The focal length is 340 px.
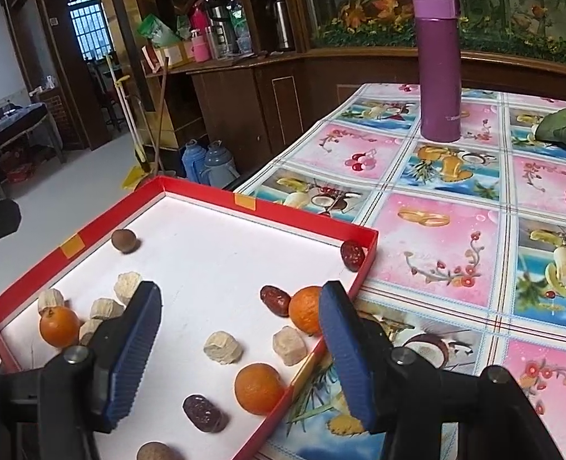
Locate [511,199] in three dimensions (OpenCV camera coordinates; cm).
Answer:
(25.2, -2.8, 31.5)

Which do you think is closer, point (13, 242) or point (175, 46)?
point (175, 46)

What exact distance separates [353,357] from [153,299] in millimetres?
67

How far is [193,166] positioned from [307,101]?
0.67 metres

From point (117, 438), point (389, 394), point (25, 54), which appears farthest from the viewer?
point (25, 54)

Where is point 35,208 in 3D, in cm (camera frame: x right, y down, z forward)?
(-198.4, -14.6, 224.4)

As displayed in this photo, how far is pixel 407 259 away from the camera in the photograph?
0.28 metres

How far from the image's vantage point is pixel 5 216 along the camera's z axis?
0.13 m

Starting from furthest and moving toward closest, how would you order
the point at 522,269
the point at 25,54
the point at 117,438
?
the point at 25,54 → the point at 522,269 → the point at 117,438

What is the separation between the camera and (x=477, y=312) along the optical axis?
0.22m

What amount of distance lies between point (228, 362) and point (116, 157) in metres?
3.04

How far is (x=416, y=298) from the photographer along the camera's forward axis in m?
0.24

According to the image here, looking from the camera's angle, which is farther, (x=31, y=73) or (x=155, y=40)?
(x=31, y=73)

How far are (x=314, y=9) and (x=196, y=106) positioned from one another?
1097 mm

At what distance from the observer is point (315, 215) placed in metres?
0.30

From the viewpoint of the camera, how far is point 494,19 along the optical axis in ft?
3.06

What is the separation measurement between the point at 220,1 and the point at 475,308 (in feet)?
6.09

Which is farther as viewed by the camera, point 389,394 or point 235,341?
point 235,341

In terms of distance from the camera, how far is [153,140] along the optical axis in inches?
84.57

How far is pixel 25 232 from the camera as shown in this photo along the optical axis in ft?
6.43

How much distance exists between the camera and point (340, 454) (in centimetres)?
16.3

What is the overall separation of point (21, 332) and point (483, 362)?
14.66 inches

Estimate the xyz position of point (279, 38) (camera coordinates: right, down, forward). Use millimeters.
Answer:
(6, -927, 1488)
